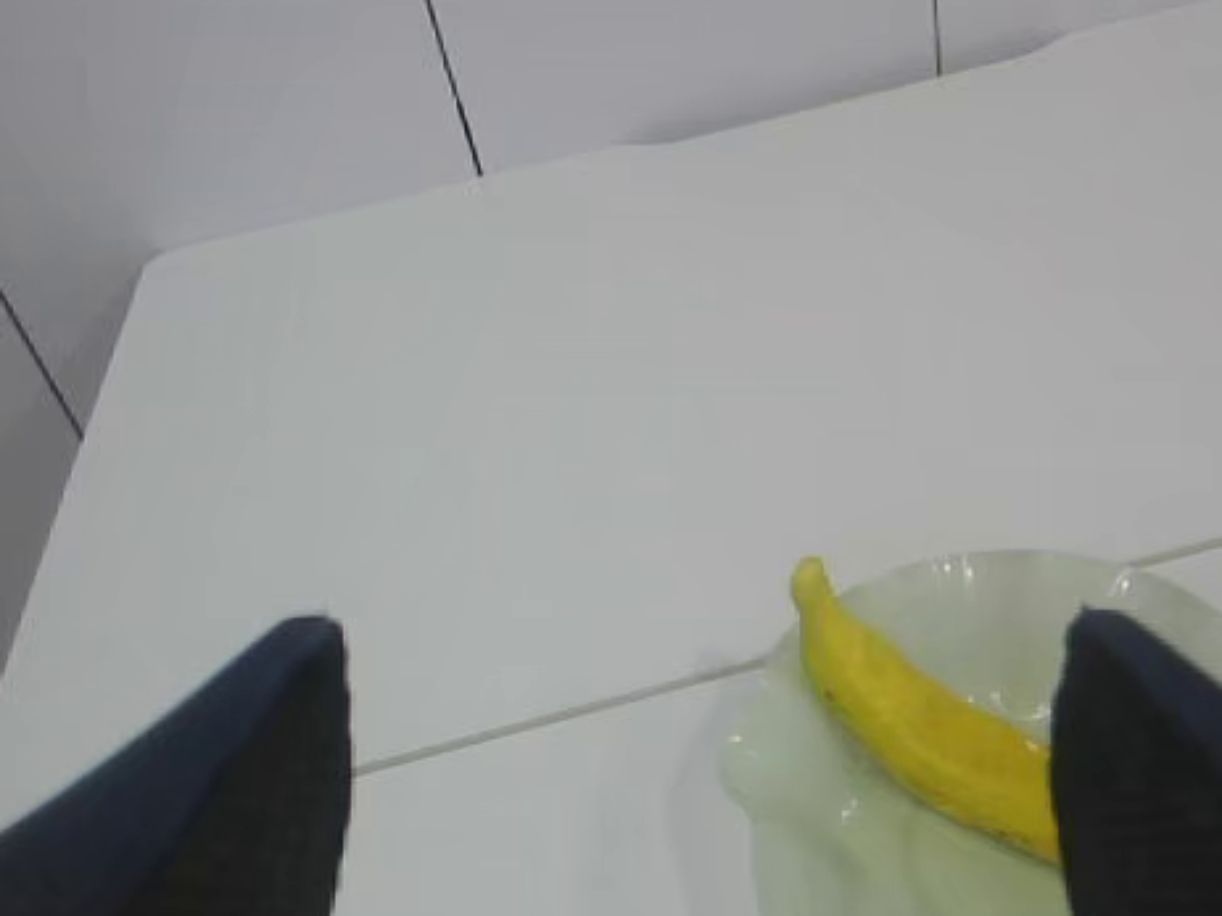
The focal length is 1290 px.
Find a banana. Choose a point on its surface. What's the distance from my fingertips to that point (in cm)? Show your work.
Where the fingertips would meet: pixel (700, 704), depth ≈ 12.0 cm
Banana: pixel (956, 756), depth ≈ 50.5 cm
Ahead = object depth − fingertip depth = 50.5 − 12.0 = 38.5 cm
Right of the fingertips ≈ 10.6 cm
Down from the fingertips ≈ 12.1 cm
Total distance = √(ahead² + right² + down²) = √(38.5² + 10.6² + 12.1²) = 41.7 cm
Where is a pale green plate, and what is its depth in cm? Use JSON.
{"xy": [864, 875], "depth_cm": 49.9}
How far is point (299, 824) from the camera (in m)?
0.11
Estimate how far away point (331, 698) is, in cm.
11.3
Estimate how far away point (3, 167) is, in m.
1.04
